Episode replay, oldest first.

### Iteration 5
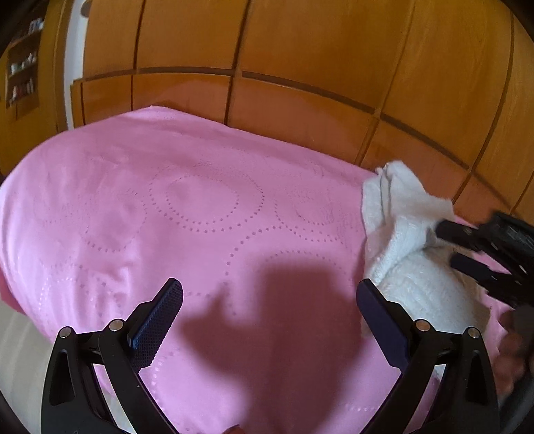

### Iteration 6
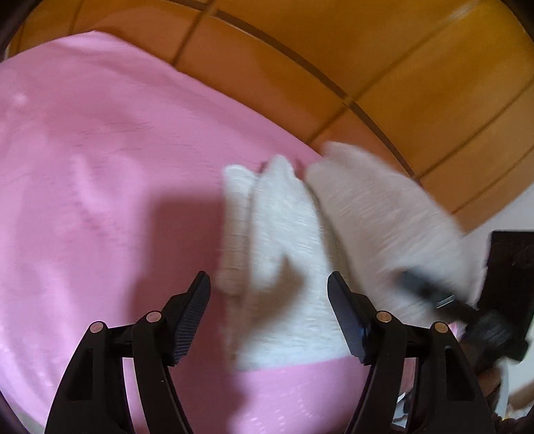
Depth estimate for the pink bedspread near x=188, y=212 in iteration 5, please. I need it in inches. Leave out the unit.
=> 9.9
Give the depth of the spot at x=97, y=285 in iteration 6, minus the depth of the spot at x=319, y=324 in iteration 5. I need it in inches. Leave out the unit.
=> -3.2
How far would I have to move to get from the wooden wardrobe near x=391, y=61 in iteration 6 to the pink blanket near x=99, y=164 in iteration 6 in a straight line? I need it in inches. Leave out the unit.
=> 20.4
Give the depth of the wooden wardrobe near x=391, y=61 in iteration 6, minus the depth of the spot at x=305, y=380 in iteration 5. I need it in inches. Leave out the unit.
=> 6.5
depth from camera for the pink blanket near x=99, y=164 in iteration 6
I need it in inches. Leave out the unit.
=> 5.4
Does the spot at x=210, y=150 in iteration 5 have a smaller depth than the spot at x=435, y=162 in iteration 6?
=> Yes
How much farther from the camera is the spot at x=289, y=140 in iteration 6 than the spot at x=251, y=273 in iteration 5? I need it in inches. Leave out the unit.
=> 8.0
